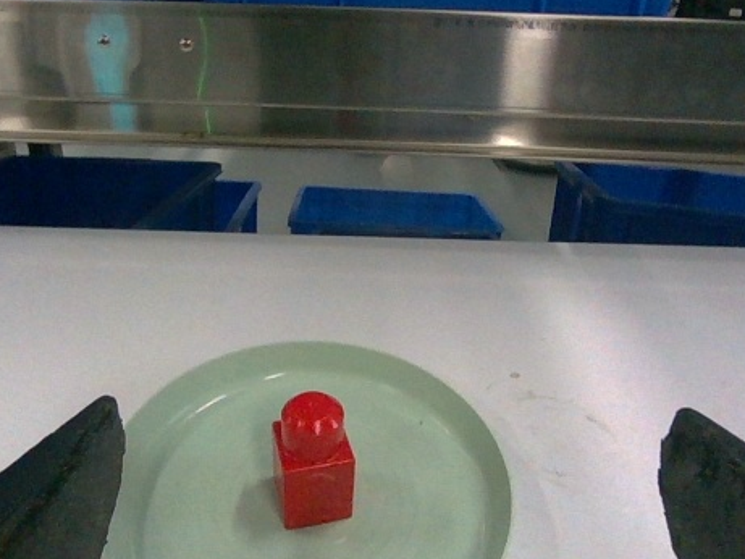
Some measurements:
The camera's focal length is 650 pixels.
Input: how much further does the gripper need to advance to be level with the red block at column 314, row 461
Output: The red block at column 314, row 461: 121 mm.
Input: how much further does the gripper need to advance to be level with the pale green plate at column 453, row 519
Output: The pale green plate at column 453, row 519: 125 mm.
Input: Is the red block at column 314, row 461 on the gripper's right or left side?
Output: Left, as far as I can tell.
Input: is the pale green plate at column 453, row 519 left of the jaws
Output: No
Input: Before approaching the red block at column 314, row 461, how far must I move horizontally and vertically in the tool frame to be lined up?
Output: Go 19 mm to the left and 134 mm down.
